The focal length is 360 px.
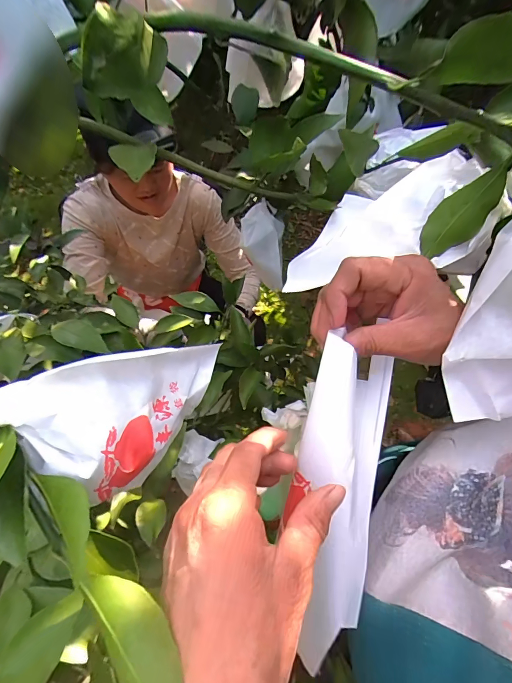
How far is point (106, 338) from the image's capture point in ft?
1.47

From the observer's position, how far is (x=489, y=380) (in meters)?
0.23

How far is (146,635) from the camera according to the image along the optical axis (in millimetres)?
143

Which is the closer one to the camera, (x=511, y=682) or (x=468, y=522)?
(x=511, y=682)

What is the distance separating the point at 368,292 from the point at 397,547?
17.6 centimetres

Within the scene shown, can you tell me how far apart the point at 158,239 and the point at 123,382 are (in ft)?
2.52

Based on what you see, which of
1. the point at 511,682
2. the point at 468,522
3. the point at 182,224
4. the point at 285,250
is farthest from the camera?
the point at 285,250

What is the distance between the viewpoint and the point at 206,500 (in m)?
0.17

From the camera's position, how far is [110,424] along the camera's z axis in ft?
0.66

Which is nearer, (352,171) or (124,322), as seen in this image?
(352,171)

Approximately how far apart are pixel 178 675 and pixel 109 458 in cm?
9.9

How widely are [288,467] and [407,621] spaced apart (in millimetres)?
103

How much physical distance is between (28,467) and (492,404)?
26.8 centimetres

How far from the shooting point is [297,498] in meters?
0.25

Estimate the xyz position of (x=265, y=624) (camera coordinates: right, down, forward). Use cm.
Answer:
(0.4, 11.1, 14.1)

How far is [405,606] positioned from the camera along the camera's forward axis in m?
0.21

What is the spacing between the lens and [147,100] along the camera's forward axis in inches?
10.92

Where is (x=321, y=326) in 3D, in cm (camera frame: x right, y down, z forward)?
(4.5, -1.1, 24.9)

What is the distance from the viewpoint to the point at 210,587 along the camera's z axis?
14.7cm

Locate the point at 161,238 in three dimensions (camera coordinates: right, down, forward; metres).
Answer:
(-0.240, -0.261, 0.914)

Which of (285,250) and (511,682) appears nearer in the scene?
(511,682)

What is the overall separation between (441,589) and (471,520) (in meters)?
0.05

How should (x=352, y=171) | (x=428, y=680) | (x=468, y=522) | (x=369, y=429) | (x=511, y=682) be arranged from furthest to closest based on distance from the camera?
(x=352, y=171) → (x=369, y=429) → (x=468, y=522) → (x=428, y=680) → (x=511, y=682)
